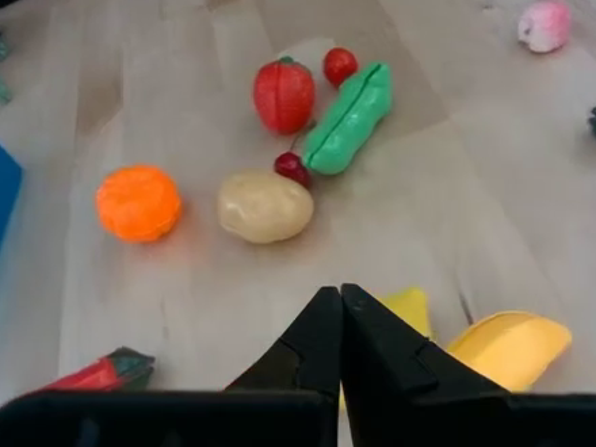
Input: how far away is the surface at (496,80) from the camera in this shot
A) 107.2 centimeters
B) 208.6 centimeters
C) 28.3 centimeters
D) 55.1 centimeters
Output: C
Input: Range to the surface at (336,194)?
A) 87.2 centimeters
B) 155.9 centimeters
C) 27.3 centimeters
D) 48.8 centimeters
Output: C
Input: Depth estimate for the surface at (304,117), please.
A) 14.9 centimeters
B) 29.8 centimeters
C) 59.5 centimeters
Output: B
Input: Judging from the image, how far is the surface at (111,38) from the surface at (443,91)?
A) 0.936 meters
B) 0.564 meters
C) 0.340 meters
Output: C
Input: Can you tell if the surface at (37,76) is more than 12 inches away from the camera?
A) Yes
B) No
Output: A
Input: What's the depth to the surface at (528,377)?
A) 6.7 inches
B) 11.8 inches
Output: A
